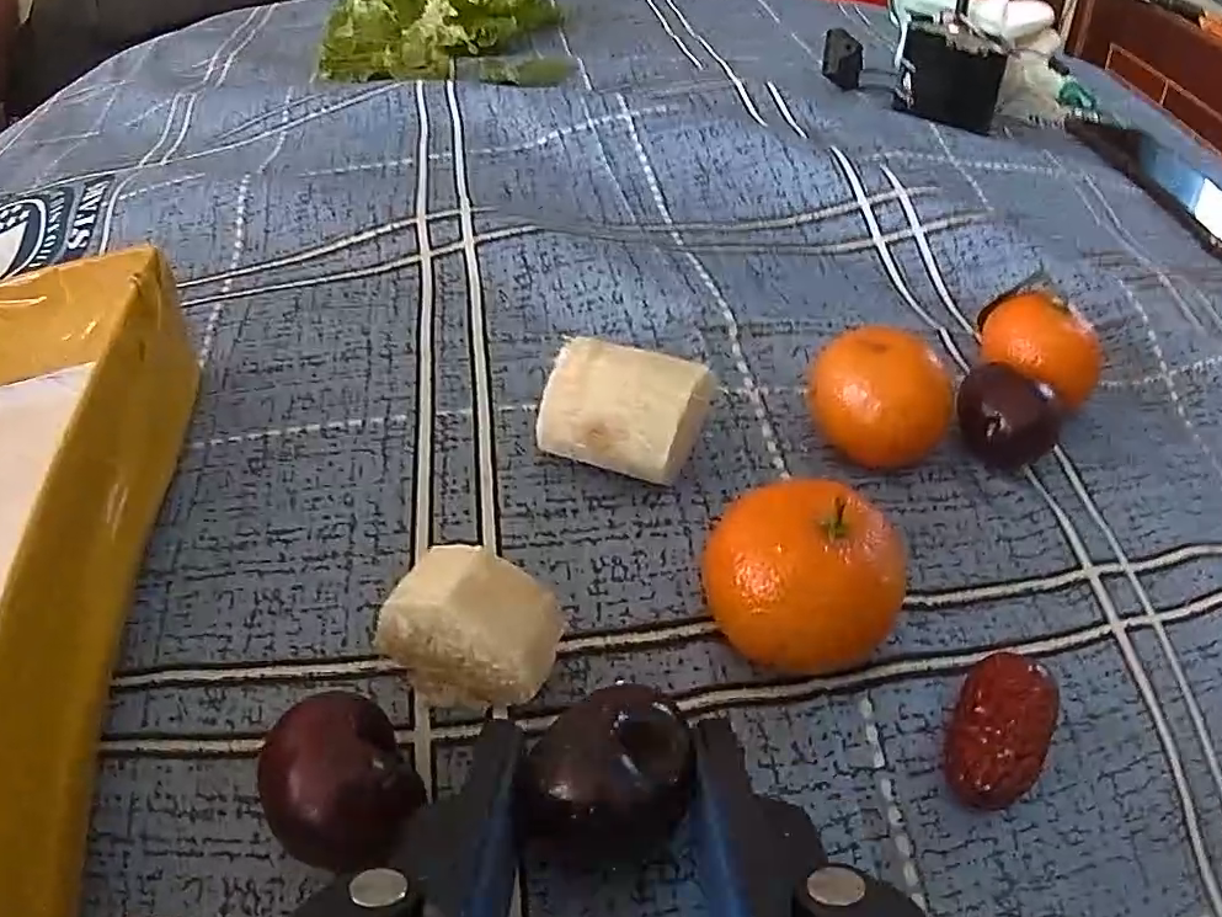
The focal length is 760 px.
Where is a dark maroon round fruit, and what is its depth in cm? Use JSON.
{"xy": [607, 790], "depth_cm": 9.8}
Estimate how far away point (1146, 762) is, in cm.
12.6
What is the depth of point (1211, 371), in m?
0.193
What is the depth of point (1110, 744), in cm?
12.9
